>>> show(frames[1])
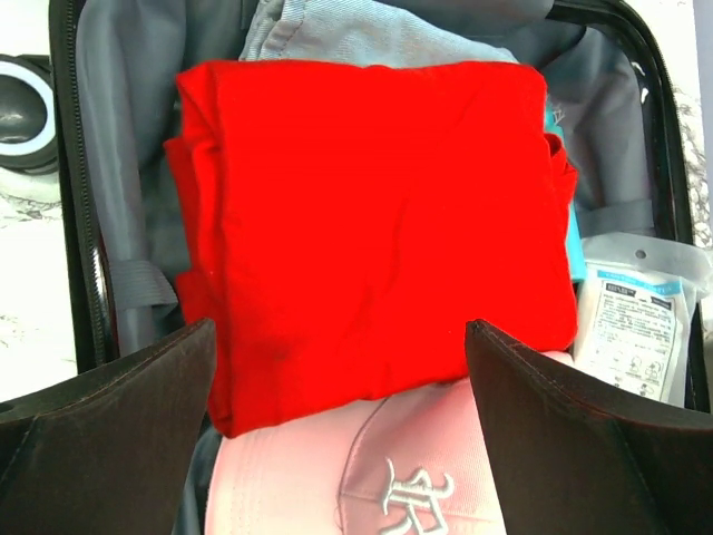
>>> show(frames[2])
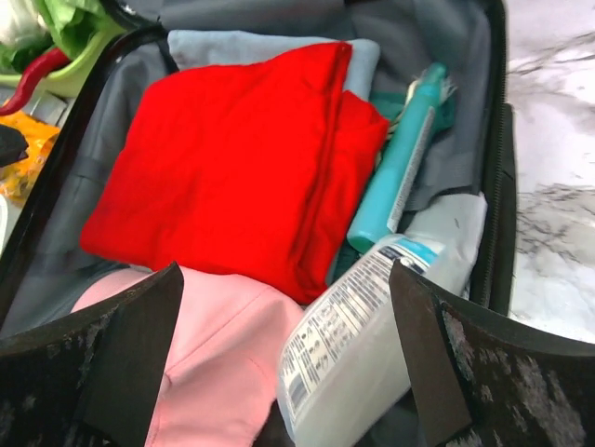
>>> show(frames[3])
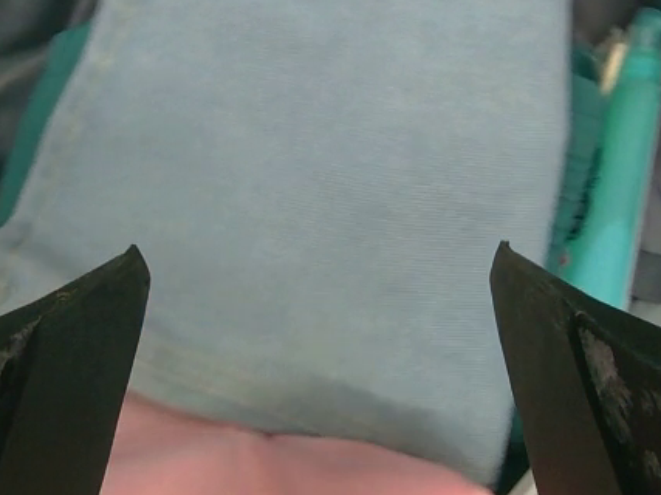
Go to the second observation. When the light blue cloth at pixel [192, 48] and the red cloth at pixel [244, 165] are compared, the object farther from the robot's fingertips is the light blue cloth.
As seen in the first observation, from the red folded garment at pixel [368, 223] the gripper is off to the left.
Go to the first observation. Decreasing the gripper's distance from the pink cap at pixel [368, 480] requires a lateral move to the right.
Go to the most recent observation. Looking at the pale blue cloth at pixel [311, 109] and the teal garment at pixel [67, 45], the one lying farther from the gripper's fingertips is the teal garment.
